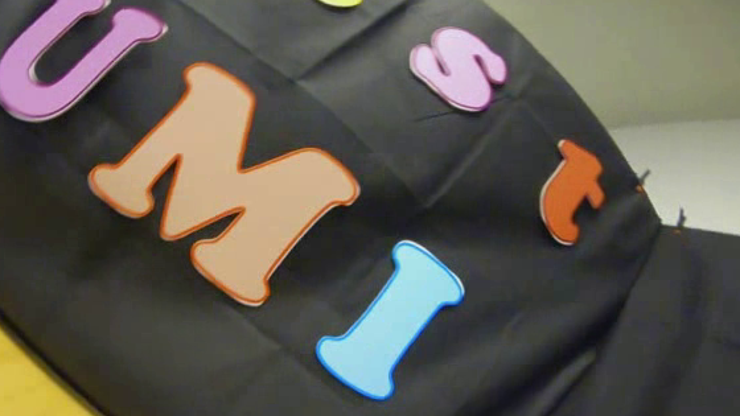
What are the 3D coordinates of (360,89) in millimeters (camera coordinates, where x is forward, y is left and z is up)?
(763, 8, 250)

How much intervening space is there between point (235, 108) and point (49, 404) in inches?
25.66

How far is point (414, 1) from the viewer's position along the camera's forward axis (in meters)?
0.86

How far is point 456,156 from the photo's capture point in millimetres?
809

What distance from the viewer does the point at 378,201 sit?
2.423 feet

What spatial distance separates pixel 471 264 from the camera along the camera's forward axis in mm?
799

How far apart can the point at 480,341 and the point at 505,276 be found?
6.11 inches

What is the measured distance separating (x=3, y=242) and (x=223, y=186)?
40.9 centimetres

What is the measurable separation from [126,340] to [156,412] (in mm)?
159

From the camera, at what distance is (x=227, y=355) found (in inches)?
23.88

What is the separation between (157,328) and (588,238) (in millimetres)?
989

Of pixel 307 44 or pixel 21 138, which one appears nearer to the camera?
pixel 21 138

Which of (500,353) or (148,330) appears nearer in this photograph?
(148,330)

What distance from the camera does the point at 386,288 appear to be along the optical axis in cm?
71.3

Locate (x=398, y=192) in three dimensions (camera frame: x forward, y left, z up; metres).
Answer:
(0.753, -0.051, 0.033)

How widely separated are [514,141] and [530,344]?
0.48m

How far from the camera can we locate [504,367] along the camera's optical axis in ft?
2.58

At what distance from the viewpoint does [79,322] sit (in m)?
0.54

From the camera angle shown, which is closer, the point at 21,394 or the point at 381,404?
the point at 21,394

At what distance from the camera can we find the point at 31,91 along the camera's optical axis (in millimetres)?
538

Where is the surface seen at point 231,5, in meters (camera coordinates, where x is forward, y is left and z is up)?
(0.700, 0.228, 0.452)
